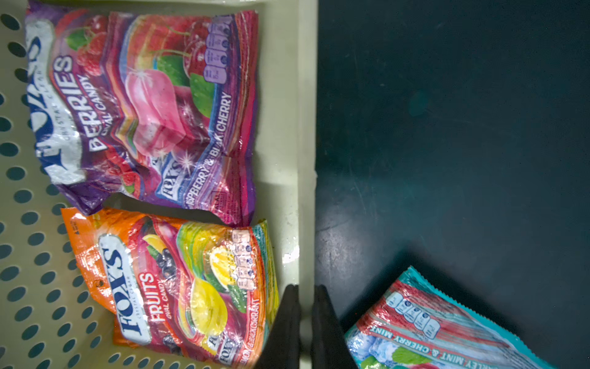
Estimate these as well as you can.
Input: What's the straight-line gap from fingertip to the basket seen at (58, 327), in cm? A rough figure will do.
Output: 21
